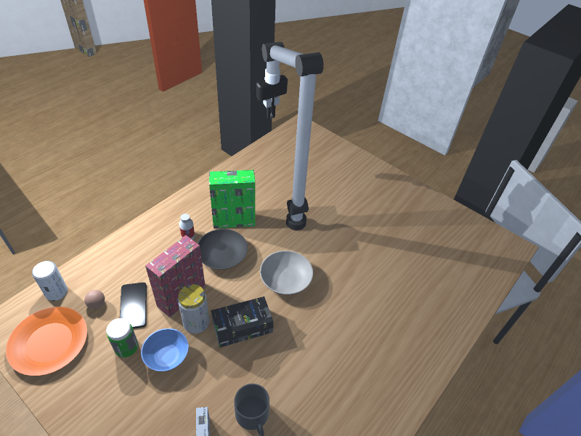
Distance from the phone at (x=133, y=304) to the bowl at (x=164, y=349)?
Approx. 0.19 m.
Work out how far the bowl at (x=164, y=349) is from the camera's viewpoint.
Approx. 1.34 m.
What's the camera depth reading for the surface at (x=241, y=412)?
Approx. 1.24 m.
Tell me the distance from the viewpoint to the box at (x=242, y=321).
Approx. 1.35 m.
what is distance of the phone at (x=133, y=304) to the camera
Approx. 1.43 m.
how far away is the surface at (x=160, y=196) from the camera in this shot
Approx. 2.87 m.
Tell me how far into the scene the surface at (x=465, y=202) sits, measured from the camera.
Approx. 2.52 m.
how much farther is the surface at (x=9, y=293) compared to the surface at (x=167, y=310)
Approx. 0.97 m.
